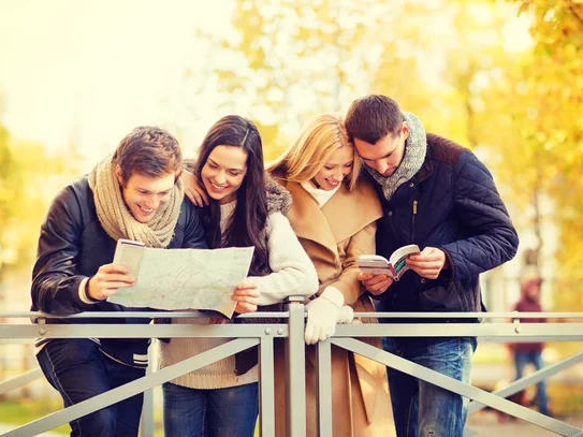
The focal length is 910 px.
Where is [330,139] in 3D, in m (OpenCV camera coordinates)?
(0.16, -0.34, 3.85)

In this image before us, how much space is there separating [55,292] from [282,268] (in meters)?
0.91

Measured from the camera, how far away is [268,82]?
7.73 m

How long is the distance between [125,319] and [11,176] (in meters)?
11.8

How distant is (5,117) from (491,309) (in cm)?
899

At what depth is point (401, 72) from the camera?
28.2 ft

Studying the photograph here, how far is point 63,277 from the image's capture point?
323 cm

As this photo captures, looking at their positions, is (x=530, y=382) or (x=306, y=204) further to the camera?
(x=530, y=382)

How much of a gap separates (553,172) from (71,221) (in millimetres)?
10915

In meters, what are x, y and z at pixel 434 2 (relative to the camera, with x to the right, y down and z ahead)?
(1.50, -2.26, 9.50)

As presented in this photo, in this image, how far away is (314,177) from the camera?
394 centimetres

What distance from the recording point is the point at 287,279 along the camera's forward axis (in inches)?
141

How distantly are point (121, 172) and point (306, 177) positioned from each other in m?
0.84

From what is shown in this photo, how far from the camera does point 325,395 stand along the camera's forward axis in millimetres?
3597

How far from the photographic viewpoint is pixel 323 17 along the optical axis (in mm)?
7741

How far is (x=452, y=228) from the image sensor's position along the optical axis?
399 centimetres

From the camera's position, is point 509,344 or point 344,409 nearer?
point 344,409

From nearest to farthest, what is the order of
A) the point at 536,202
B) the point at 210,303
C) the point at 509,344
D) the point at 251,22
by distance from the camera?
the point at 210,303, the point at 251,22, the point at 509,344, the point at 536,202

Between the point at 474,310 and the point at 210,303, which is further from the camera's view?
the point at 474,310

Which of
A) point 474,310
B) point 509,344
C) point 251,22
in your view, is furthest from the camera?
point 509,344

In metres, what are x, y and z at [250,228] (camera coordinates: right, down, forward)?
(-0.17, 0.04, 3.70)

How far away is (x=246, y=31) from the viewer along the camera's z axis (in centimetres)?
776

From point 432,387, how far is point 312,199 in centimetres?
95
